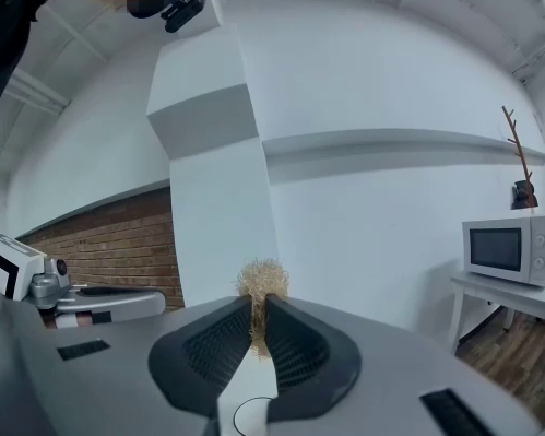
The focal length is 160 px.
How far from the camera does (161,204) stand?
0.778 metres

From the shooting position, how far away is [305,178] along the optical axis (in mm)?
740

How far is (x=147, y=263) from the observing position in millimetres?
773

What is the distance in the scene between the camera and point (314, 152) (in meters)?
0.744

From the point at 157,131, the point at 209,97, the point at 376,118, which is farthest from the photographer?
the point at 376,118

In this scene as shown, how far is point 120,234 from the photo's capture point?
2.572 feet

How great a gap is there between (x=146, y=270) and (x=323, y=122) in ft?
3.811

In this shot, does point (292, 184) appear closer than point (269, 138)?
No

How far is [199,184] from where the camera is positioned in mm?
584

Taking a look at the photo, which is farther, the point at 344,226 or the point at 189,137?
the point at 344,226

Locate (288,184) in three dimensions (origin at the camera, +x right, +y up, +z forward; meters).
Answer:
(0.076, 0.154, 0.742)

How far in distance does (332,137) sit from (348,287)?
67.8 centimetres

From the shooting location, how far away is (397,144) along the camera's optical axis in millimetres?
729

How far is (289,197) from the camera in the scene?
739 mm

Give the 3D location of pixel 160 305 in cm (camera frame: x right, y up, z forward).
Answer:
(-10.4, -8.4, 12.6)

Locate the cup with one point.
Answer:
(252, 420)

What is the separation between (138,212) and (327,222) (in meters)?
1.023

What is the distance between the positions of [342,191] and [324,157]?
0.179m

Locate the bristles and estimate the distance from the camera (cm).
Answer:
[261,281], 11.6 cm
